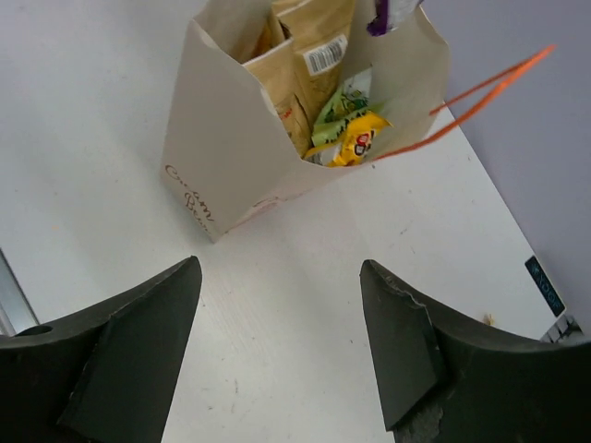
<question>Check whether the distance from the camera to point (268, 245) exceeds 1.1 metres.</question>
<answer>no</answer>
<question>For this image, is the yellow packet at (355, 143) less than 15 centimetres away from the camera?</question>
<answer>no</answer>
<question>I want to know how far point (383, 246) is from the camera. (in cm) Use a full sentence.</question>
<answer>In this image, the depth of point (383, 246) is roughly 54.2 centimetres.</answer>
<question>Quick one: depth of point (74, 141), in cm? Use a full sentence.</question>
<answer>Seen from the camera, point (74, 141) lies at a depth of 43.1 centimetres.</answer>
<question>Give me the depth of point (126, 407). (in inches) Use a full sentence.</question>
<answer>The estimated depth of point (126, 407) from the camera is 3.3 inches.</answer>
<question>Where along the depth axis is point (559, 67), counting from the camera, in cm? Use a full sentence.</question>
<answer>Point (559, 67) lies at roughly 50.6 centimetres from the camera.</answer>
